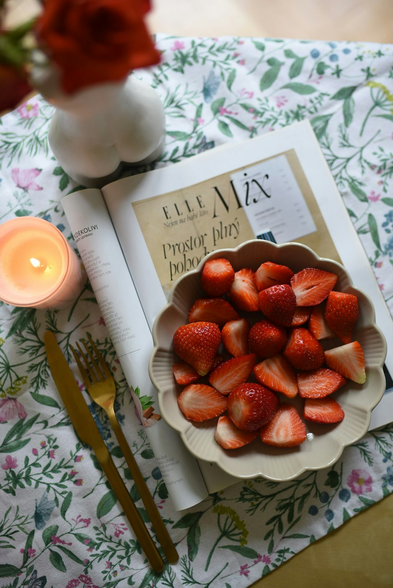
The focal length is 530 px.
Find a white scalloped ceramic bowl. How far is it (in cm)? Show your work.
Position in the image: (316, 435)
Edge pixels: (179, 278), (341, 453)
Size in pixels = sqrt((341 - 179)^2 + (453 - 278)^2) = 238 px
Actual size: about 18.9 cm
Depth = focal length * actual size / size in pixels = 530 * 18.9 / 238 = 42.1 cm
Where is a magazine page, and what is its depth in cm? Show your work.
Position in the image: (130, 337)
Edge pixels: (78, 191), (189, 504)
Size in pixels = sqrt((189 - 78)^2 + (504 - 191)^2) = 332 px
Actual size: about 28.1 cm
Depth = focal length * actual size / size in pixels = 530 * 28.1 / 332 = 44.9 cm
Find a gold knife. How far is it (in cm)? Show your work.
Position in the image: (96, 444)
Edge pixels: (43, 336), (160, 571)
Size in pixels = sqrt((160 - 43)^2 + (571 - 336)^2) = 263 px
Actual size: about 22.5 cm
Depth = focal length * actual size / size in pixels = 530 * 22.5 / 263 = 45.3 cm
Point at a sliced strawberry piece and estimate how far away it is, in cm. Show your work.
Position in the image: (197, 344)
Edge pixels: (194, 323), (203, 375)
Size in pixels = sqrt((203 - 194)^2 + (375 - 323)^2) = 53 px
Actual size: about 4.2 cm
Depth = focal length * actual size / size in pixels = 530 * 4.2 / 53 = 42.0 cm
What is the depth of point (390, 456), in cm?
45.9
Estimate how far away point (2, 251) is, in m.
0.439
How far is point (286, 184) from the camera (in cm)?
47.6
